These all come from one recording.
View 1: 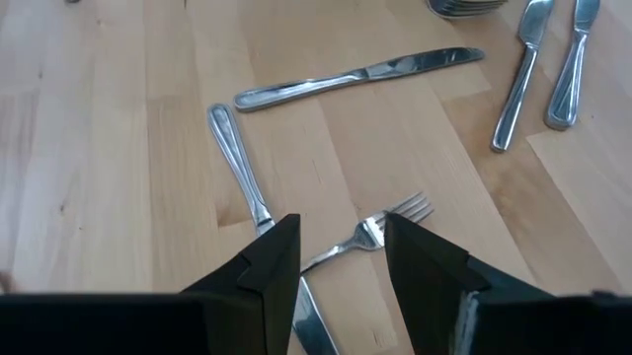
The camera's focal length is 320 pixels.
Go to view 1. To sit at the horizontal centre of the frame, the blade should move left.
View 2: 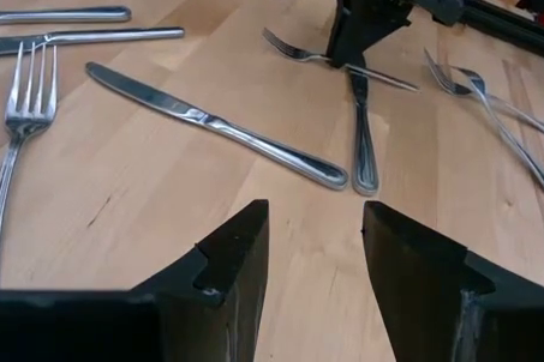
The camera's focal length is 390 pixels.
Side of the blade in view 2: left.
